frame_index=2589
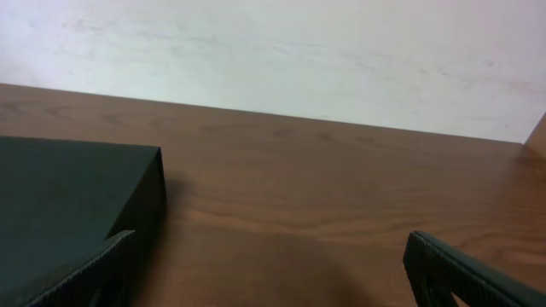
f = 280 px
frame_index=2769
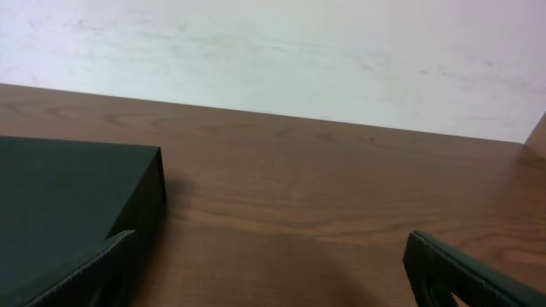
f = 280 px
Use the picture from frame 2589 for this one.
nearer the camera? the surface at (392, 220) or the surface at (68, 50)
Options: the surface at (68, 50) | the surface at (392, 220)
the surface at (392, 220)

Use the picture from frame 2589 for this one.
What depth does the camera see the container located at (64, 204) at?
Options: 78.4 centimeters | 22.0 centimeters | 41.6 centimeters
22.0 centimeters

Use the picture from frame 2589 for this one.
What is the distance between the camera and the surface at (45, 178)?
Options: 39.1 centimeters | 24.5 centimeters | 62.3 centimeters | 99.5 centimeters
24.5 centimeters

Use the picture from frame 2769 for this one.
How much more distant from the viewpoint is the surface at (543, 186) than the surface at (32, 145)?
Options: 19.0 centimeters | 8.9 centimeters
19.0 centimeters

